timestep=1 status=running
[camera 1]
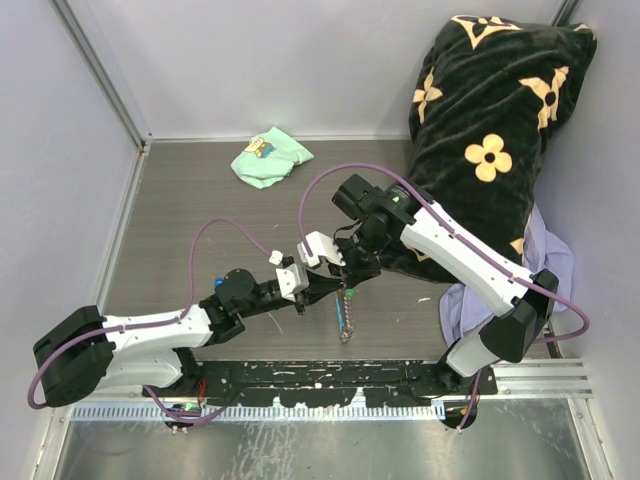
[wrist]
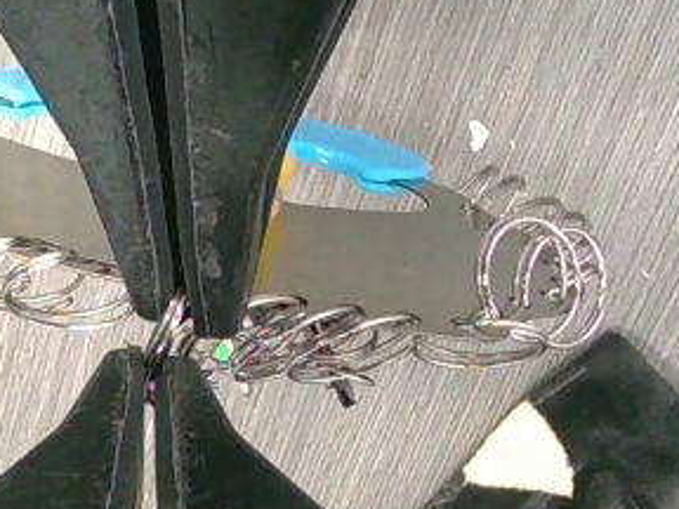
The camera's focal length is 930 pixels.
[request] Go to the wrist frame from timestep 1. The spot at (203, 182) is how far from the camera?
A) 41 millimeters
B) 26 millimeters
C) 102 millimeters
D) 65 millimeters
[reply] C) 102 millimeters
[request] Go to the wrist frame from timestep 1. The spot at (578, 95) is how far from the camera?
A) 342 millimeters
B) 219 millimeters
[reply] A) 342 millimeters
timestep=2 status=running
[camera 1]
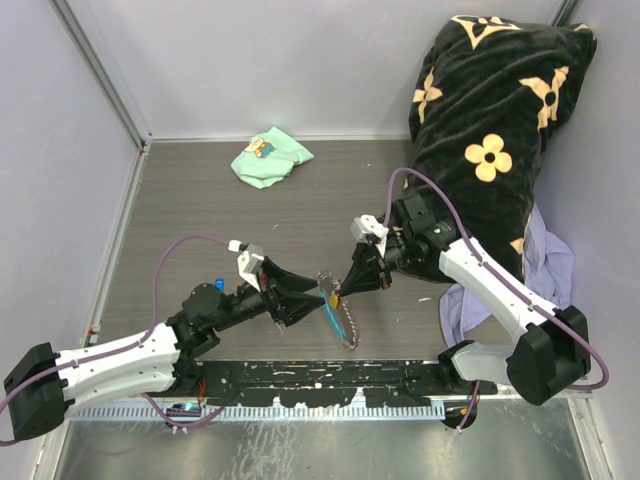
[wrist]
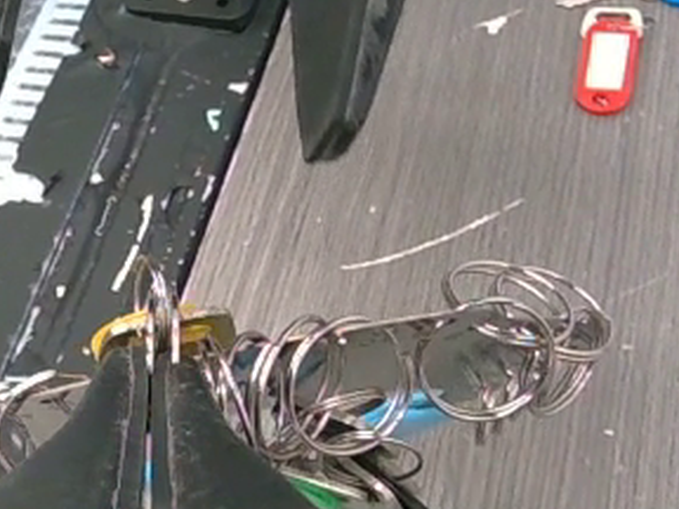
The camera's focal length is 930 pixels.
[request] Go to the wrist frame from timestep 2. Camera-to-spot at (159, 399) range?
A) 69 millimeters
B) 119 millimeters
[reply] B) 119 millimeters
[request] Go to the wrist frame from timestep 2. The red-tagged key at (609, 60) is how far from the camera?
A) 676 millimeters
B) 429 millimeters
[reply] B) 429 millimeters
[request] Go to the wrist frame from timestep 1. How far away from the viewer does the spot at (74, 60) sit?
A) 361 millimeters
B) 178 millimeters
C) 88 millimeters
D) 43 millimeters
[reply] C) 88 millimeters
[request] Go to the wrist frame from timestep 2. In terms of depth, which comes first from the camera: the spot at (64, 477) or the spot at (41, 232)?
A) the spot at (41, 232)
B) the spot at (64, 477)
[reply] B) the spot at (64, 477)
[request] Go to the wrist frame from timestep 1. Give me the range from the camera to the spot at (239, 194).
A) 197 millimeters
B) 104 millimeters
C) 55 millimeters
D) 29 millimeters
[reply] B) 104 millimeters
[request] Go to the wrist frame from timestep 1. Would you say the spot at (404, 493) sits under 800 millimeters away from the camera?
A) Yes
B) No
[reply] A) Yes
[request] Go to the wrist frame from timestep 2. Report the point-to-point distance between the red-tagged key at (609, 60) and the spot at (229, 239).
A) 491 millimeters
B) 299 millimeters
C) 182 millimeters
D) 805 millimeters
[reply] C) 182 millimeters
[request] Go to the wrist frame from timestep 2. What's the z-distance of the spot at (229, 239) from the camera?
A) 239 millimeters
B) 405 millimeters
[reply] B) 405 millimeters
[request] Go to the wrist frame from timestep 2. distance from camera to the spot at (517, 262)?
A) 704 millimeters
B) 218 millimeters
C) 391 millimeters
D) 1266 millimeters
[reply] C) 391 millimeters
